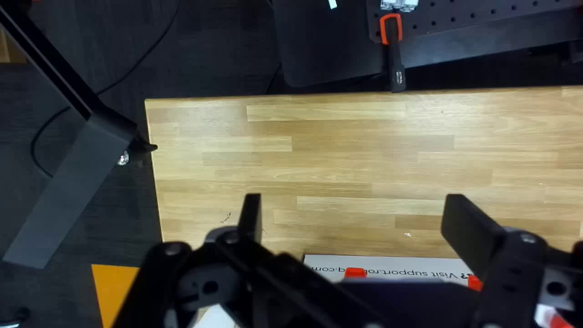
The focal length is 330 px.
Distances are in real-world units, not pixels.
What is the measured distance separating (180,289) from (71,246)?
2.125m

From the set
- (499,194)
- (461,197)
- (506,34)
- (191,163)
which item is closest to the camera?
(461,197)

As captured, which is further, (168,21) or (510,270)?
(168,21)

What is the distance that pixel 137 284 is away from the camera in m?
0.092

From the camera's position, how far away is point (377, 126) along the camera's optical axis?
1.802ft

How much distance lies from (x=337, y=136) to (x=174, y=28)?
113.9cm

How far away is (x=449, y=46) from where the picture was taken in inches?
19.37

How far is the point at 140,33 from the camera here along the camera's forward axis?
143.5cm

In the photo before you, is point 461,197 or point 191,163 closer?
point 461,197

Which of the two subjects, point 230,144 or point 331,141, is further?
point 230,144

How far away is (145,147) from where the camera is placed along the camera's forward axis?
0.401m

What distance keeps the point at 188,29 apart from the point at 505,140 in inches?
50.07

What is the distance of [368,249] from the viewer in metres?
0.603

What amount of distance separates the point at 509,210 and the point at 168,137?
60.7 cm

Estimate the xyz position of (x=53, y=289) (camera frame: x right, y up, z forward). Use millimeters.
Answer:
(-1379, -713, 1933)

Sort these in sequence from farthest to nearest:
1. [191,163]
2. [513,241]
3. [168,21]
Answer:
[168,21]
[191,163]
[513,241]

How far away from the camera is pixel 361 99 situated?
54.5 centimetres

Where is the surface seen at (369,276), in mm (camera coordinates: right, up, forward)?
(123, -176, 528)

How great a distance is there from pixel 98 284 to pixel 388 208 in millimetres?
1875

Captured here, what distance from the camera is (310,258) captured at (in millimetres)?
612

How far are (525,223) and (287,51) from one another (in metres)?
0.476

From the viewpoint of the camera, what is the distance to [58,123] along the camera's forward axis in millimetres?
1650

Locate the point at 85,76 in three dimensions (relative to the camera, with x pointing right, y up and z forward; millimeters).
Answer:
(-946, 409, 1536)
